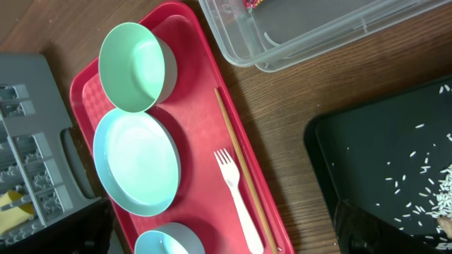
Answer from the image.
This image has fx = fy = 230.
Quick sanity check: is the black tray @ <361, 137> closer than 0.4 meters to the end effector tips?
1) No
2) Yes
2
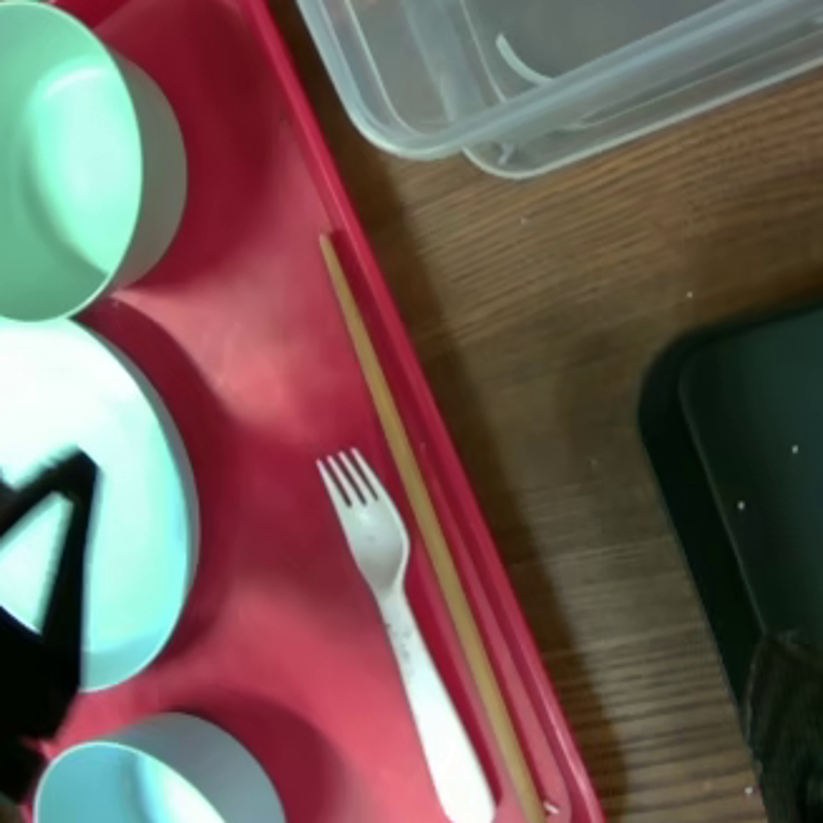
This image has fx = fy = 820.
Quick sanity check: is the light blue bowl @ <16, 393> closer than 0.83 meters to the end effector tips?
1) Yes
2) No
1
